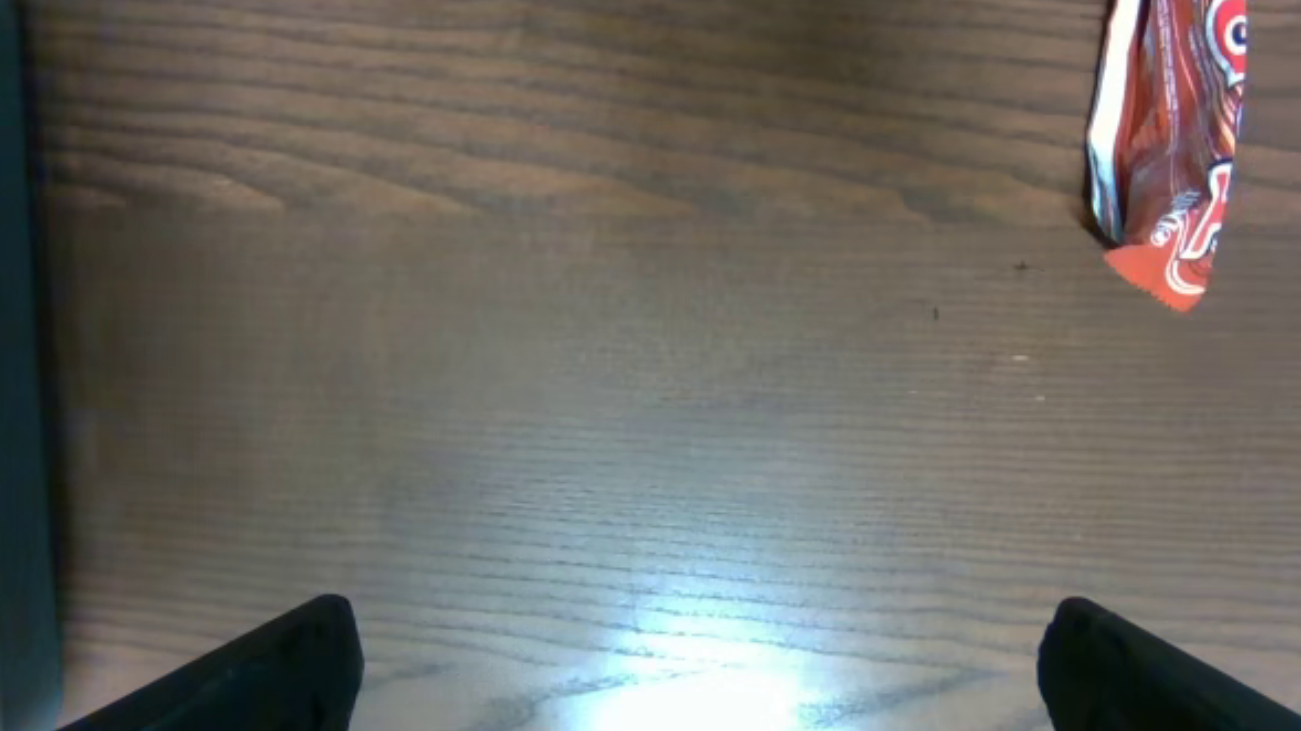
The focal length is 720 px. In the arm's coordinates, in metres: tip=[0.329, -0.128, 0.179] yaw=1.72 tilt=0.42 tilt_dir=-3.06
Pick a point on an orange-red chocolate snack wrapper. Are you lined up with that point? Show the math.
Orange-red chocolate snack wrapper: pixel (1165, 120)
Going straight down, the gripper lands at: (679, 453)
Gap right in the picture ≈ 0.185 m
Gap up in the picture ≈ 0.129 m
Picture right, in the arm's axes = (cos(yaw), sin(yaw)) = (cos(1.72), sin(1.72)) = (-0.149, 0.989)
Picture up, in the arm's axes = (-sin(yaw), cos(yaw)) = (-0.989, -0.149)
Move = gap right × picture right + gap up × picture up = 0.185 × (-0.149, 0.989) + 0.129 × (-0.989, -0.149) = (-0.155, 0.164) m
Target = tip + move = (0.329, -0.128) + (-0.155, 0.164) = (0.174, 0.036) m
Distance to move = √((-0.155)² + 0.164²) = 0.226 m
Lined up (within 0.02 m)? 0.226 ≥ 0.02, so no
